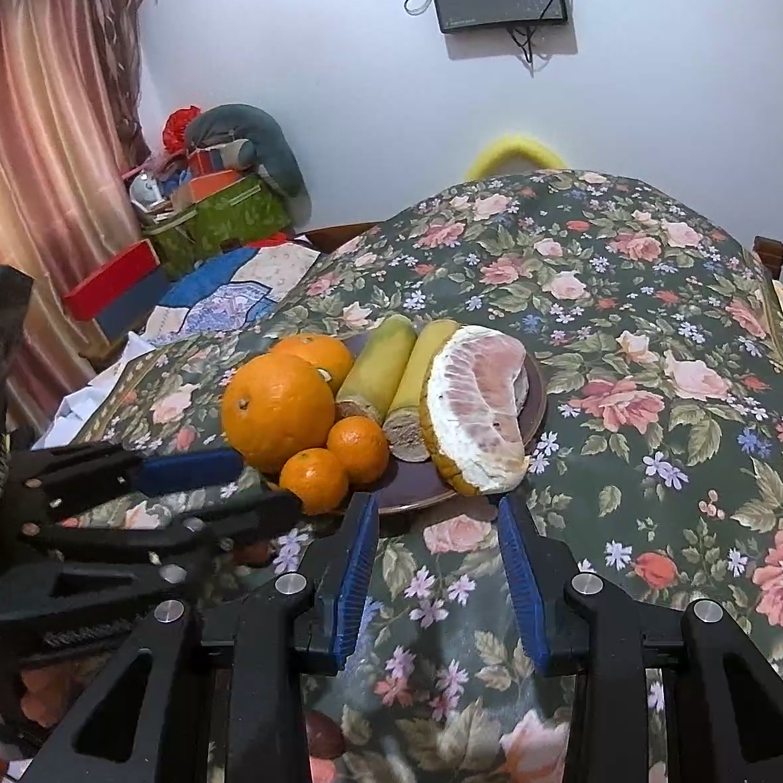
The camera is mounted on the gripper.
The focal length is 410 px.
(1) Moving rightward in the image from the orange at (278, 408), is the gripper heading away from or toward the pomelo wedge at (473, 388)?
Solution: toward
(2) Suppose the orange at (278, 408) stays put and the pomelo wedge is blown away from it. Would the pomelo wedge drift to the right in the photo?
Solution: yes
